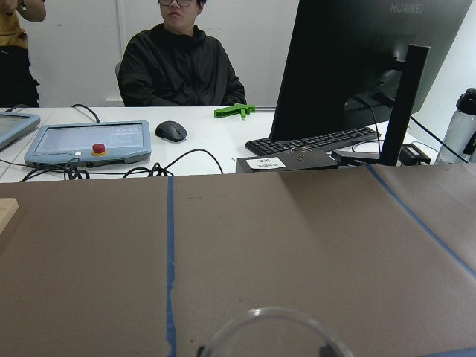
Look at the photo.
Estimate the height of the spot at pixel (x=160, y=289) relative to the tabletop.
Its height is 0.000 m.

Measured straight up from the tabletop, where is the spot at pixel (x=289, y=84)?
It's 0.155 m up.

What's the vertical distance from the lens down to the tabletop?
The camera is at 0.335 m.

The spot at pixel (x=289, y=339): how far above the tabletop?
It's 0.023 m up.

